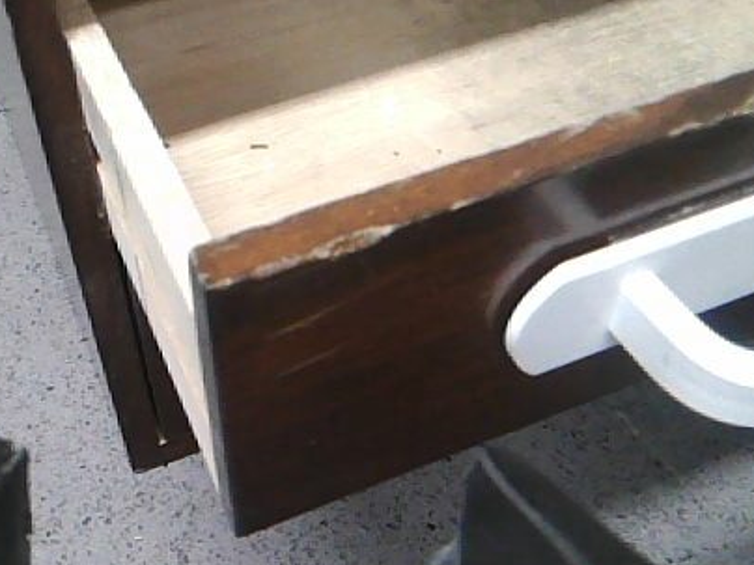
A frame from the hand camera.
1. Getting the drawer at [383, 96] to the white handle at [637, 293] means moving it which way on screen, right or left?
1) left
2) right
2
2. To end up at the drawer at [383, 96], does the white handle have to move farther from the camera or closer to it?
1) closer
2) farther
2
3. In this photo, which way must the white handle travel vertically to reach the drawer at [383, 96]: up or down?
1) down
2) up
2
